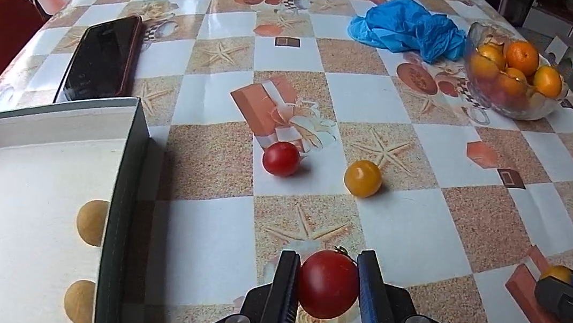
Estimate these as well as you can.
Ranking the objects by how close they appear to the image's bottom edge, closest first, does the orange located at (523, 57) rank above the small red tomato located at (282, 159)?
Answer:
no
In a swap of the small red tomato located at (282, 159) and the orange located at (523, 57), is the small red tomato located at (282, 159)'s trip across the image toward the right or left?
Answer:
right
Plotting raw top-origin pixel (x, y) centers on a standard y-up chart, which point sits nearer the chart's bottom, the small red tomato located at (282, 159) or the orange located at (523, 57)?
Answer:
the orange
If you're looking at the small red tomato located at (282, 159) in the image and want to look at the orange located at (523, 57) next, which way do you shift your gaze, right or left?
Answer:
right
